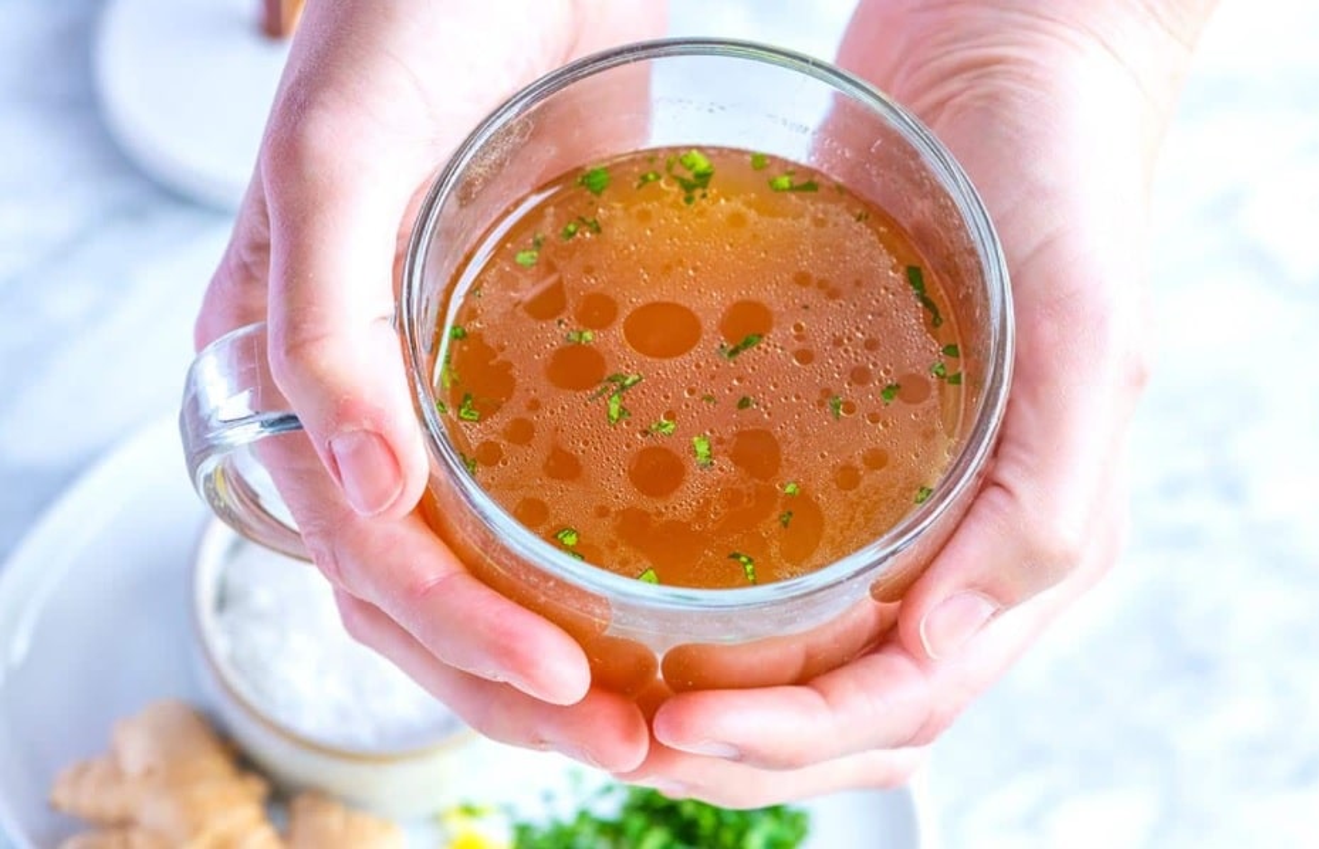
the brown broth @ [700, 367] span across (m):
0.09
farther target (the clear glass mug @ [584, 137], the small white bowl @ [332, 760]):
small white bowl
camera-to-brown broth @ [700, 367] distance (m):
0.41
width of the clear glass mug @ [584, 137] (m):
0.14
